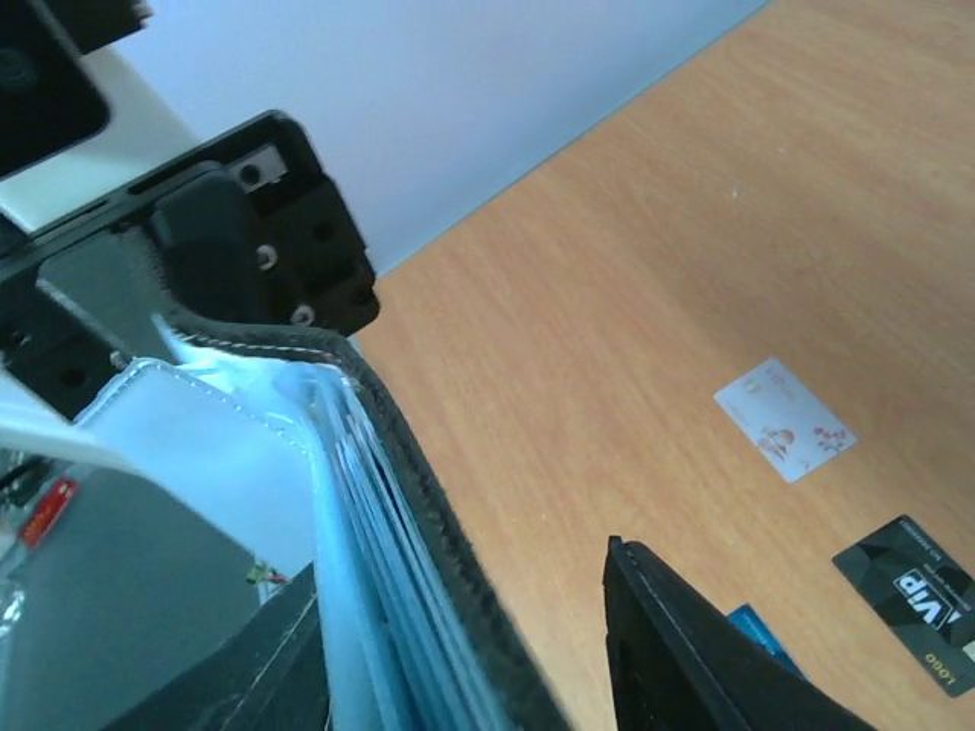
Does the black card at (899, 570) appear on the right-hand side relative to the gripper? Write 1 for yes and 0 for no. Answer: 1
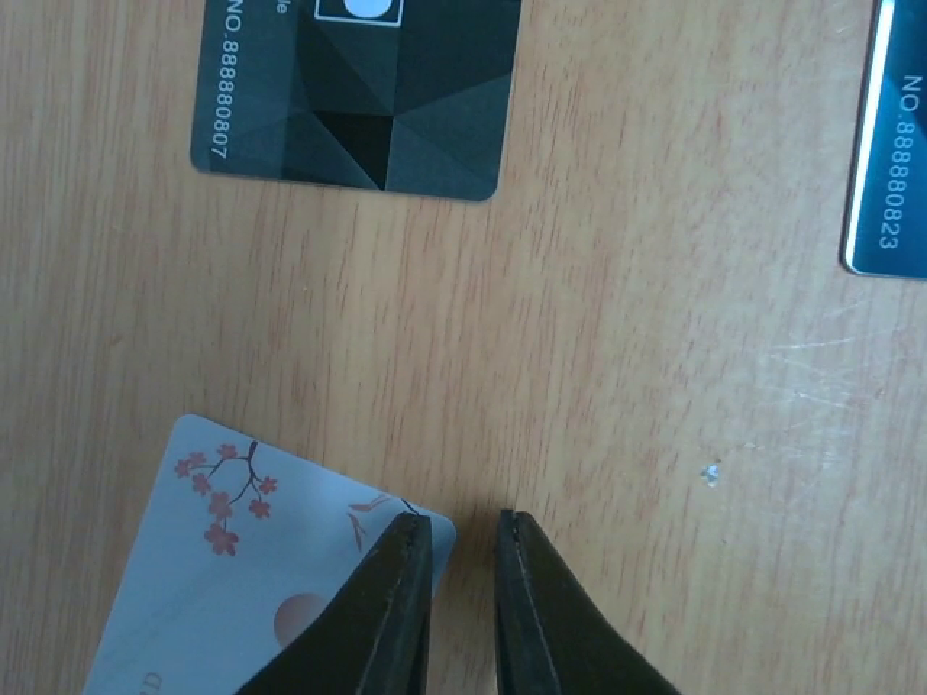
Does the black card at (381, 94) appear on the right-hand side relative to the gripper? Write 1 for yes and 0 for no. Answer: 0
